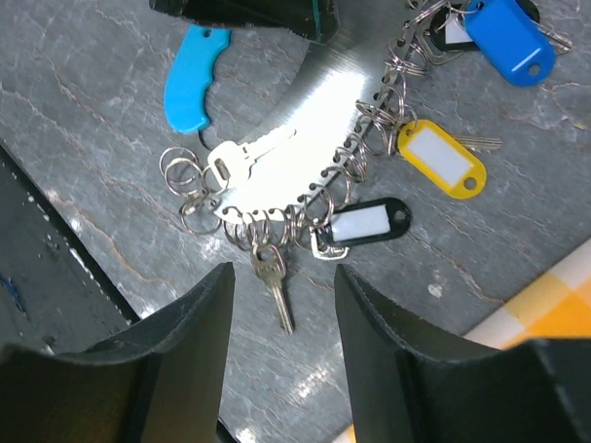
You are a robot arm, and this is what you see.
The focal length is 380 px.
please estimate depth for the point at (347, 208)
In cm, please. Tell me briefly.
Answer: The depth of the point at (347, 208) is 21 centimeters.
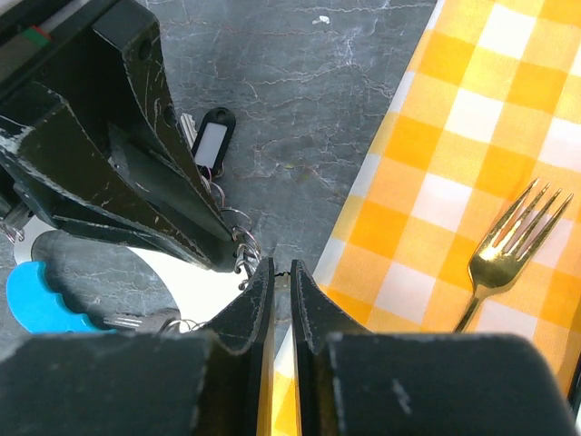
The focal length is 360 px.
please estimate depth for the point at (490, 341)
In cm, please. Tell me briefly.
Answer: The depth of the point at (490, 341) is 3 centimeters.
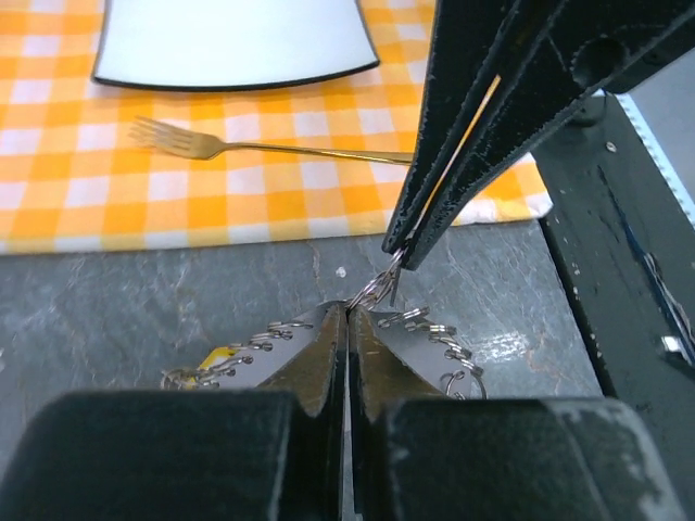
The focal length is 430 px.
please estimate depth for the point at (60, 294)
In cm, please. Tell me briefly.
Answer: The depth of the point at (60, 294) is 26 centimeters.
